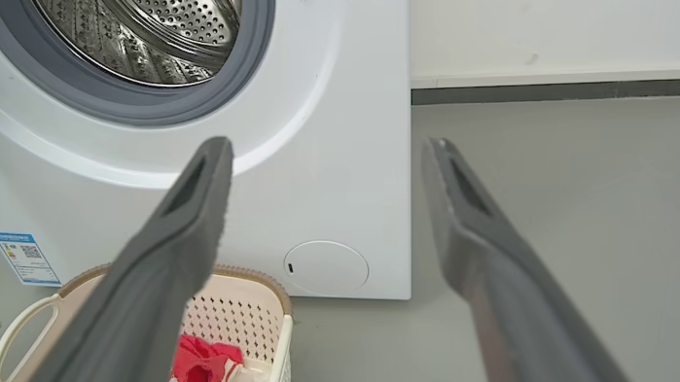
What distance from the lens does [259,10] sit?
0.460 meters

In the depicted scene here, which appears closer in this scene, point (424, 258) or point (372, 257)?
point (372, 257)

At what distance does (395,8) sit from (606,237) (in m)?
0.579

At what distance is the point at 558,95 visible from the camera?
1.117m

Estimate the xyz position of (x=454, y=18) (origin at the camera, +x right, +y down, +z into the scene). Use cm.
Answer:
(24.9, -37.8, 102.2)

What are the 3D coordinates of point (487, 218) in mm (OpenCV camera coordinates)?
(26, 5, 88)

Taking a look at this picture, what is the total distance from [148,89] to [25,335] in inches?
12.51

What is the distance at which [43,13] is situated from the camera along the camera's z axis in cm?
55.3

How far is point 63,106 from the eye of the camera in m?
0.560

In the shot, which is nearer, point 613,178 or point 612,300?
point 612,300

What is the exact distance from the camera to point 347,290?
0.698 m

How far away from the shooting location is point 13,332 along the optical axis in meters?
0.524

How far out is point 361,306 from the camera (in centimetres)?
73.9

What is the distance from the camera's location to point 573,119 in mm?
1063

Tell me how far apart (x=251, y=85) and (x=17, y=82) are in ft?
0.957

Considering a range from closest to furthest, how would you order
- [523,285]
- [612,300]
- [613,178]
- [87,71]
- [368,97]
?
[523,285]
[368,97]
[87,71]
[612,300]
[613,178]

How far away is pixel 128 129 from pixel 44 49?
0.142 metres

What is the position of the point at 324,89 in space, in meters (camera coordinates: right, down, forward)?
(-0.018, -0.106, 0.491)

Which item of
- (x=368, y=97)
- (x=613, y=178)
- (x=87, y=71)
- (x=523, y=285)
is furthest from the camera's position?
(x=613, y=178)

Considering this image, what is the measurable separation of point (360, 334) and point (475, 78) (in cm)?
67.0

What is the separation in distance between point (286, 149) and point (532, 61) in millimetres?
759

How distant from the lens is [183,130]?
563 mm
